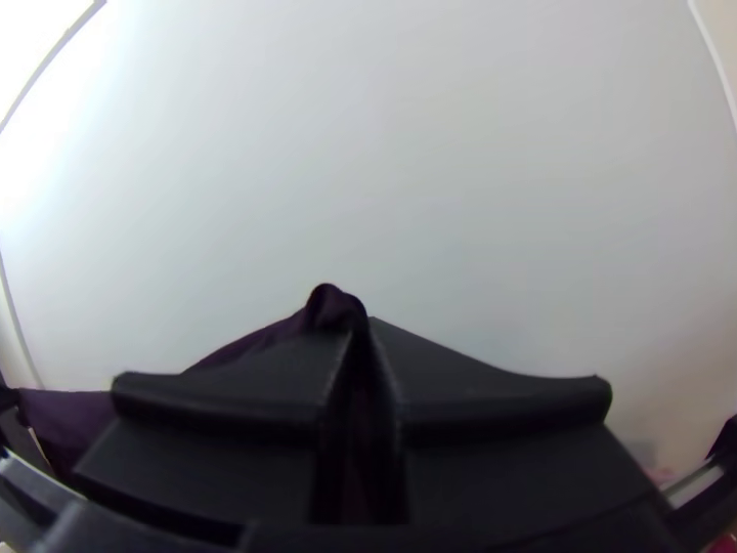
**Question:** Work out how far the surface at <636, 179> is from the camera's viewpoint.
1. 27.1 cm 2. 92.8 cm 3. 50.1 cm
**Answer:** 1

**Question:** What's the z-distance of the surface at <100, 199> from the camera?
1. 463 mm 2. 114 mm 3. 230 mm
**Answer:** 1

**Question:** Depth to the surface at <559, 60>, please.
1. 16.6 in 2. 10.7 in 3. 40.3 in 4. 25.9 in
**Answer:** 2

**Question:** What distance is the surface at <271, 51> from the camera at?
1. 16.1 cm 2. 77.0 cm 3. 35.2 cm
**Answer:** 3

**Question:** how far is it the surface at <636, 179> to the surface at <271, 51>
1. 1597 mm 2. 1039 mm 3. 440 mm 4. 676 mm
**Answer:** 3

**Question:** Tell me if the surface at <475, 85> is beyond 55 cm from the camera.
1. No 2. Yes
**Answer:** 1

